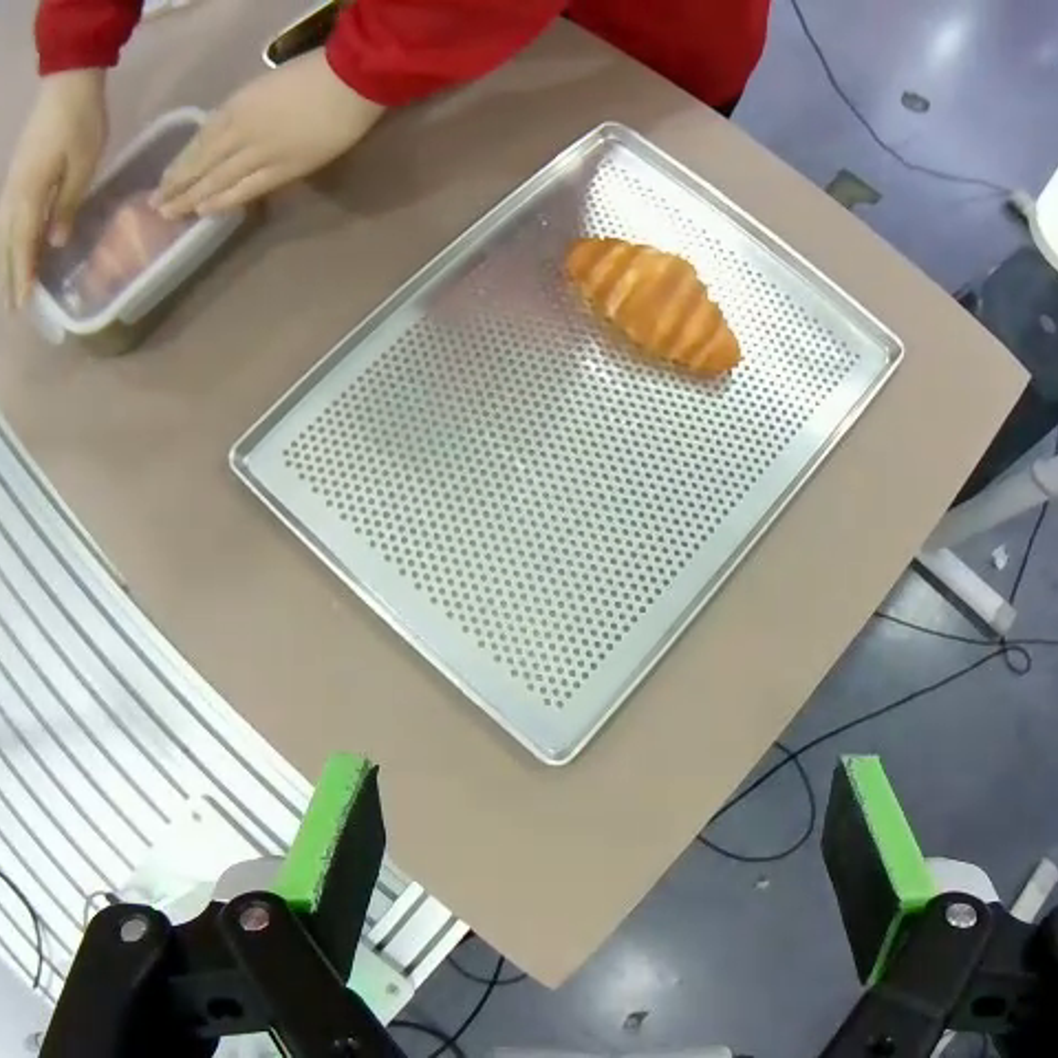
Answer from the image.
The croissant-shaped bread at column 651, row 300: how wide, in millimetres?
70 mm
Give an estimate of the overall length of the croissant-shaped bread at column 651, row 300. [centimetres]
14 cm
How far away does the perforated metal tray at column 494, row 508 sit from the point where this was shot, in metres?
0.52 m
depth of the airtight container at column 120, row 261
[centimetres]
50 cm
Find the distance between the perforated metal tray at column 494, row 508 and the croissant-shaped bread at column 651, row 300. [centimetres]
18 cm
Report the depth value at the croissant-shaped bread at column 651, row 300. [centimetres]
52 cm
